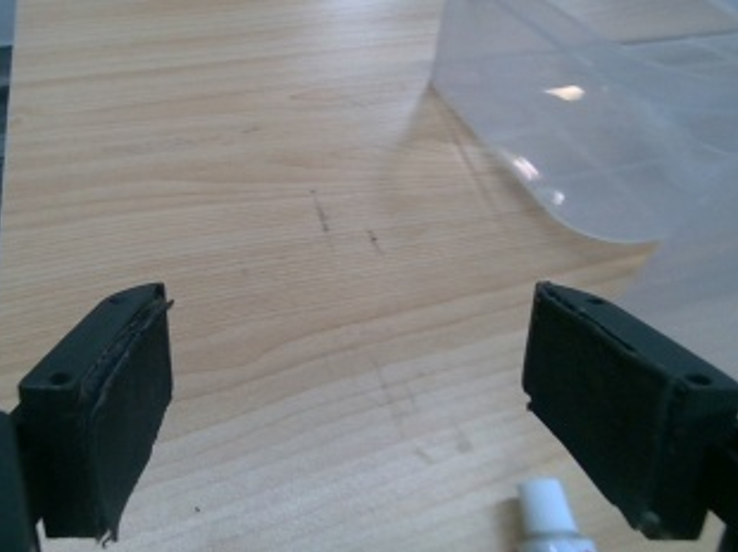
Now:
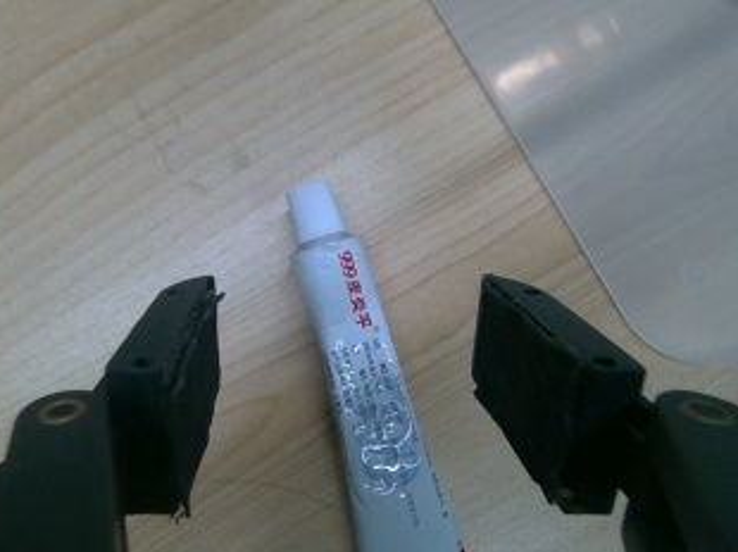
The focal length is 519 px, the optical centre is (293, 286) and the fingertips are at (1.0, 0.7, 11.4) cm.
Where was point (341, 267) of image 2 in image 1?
out of view
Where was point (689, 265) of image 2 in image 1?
out of view
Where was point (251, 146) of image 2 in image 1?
[473, 434]
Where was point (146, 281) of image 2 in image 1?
[367, 531]
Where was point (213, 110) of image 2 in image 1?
[443, 397]
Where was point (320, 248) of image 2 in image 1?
[556, 542]
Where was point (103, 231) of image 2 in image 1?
[335, 474]
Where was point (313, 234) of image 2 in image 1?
[547, 526]
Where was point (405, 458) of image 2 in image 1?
out of view
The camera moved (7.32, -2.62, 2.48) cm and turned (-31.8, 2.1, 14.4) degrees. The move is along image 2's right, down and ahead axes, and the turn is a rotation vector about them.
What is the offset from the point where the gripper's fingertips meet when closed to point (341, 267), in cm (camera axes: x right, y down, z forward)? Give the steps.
Same point in image 1: out of view, so can't triangulate
Depth: about 15.0 cm
Right of the camera = (x - centre x) * depth / focal length = (341 - 293) * 15.0 / 519 = 1.4 cm
Down from the camera = (y - centre y) * depth / focal length = (267 - 286) * 15.0 / 519 = -0.5 cm
From the fingertips = (right, down, depth) - fingertips = (1.4, -0.5, 15.0) - (1.0, 0.7, 11.4) = (0.4, -1.2, 3.6) cm
Is that point where the fingertips would close? no
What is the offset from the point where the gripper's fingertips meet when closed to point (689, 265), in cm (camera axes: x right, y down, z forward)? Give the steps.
Same point in image 1: out of view, so can't triangulate
Depth: about 16.2 cm
Right of the camera = (x - centre x) * depth / focal length = (689 - 293) * 16.2 / 519 = 12.4 cm
Down from the camera = (y - centre y) * depth / focal length = (265 - 286) * 16.2 / 519 = -0.7 cm
From the fingertips = (right, down, depth) - fingertips = (12.4, -0.7, 16.2) - (1.0, 0.7, 11.4) = (11.4, -1.4, 4.8) cm
Is that point where the fingertips would close? no
